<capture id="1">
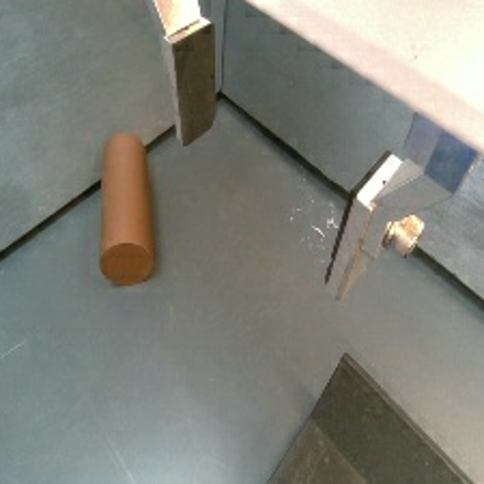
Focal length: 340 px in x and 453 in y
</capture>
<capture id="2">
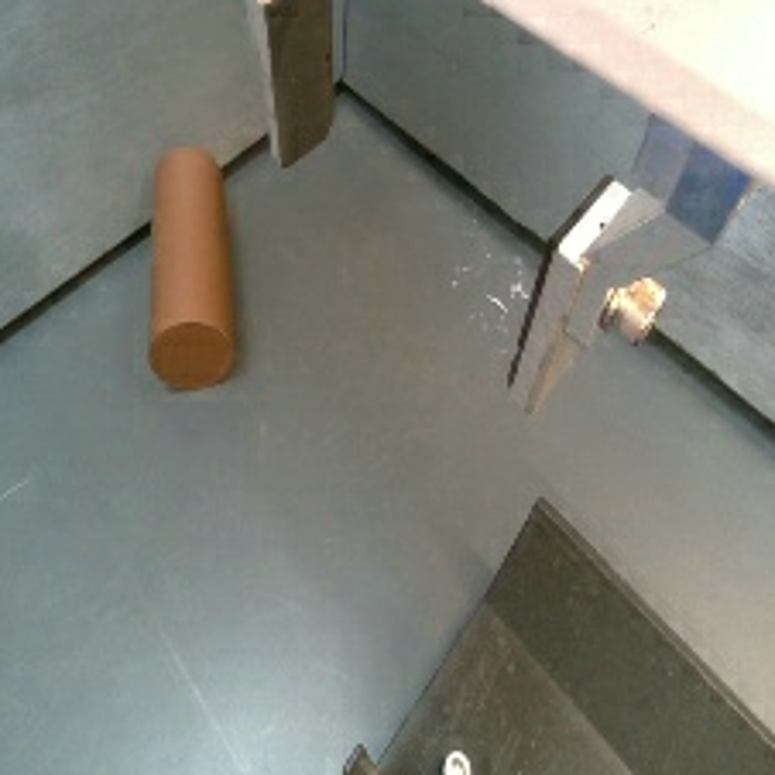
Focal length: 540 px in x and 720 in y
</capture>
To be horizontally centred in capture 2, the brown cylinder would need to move right.
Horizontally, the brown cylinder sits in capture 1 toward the left.
